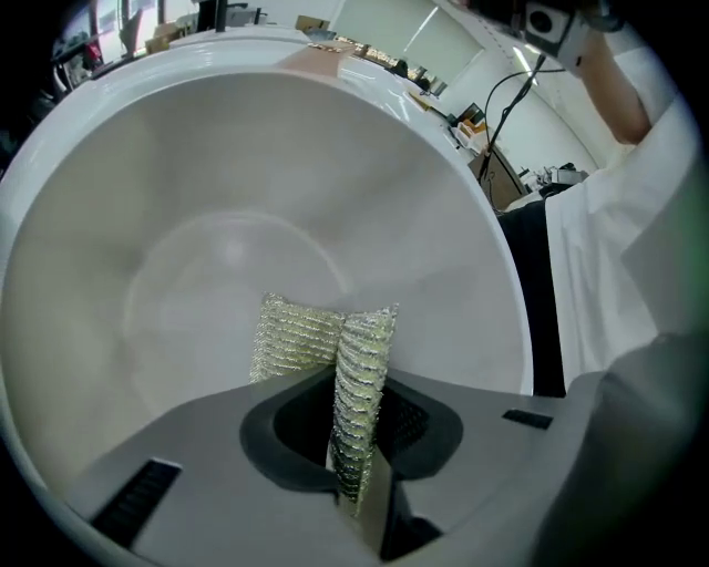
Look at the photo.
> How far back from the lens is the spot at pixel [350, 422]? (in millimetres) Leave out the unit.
76
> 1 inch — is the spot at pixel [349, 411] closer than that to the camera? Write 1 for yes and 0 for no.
0
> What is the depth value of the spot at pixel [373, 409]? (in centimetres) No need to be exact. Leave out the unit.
8
